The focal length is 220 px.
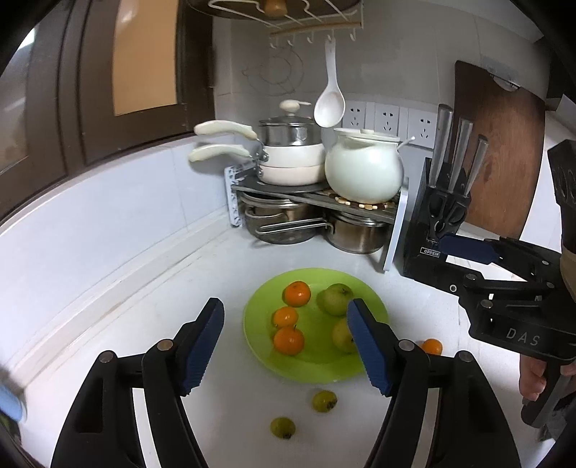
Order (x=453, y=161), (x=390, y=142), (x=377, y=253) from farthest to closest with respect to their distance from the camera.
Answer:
(x=377, y=253) → (x=390, y=142) → (x=453, y=161)

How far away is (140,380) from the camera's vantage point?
5.9cm

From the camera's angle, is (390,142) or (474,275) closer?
(474,275)

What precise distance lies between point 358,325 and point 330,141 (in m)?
0.506

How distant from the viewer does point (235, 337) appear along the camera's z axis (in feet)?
1.004

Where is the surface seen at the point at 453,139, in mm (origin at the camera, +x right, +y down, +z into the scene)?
(253, -157, 233)

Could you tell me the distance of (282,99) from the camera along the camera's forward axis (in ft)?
1.522

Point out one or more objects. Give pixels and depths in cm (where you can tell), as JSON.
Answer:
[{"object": "green plate", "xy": [259, 346], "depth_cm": 27.7}, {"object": "cutting board", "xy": [500, 151]}, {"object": "black knife block", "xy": [439, 223], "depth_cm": 32.1}, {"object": "white jar", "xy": [364, 169], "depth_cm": 33.6}, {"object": "ladle", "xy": [329, 101], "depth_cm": 39.3}]

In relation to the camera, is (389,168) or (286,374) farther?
(389,168)

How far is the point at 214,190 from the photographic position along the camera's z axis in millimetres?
515

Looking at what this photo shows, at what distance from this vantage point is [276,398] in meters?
0.227

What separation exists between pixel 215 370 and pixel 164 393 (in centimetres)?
24.9

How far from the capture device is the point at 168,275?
422mm

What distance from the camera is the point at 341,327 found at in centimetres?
26.5

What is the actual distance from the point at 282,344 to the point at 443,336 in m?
0.267

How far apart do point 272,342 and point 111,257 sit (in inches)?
13.12

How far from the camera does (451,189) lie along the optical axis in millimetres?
274

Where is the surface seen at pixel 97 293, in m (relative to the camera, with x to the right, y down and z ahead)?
(-0.355, 0.093, 0.299)
